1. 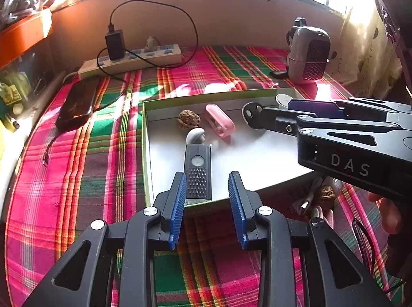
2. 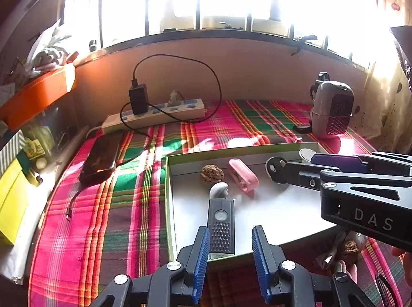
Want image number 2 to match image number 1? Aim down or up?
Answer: down
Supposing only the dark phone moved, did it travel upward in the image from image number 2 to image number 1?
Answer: yes
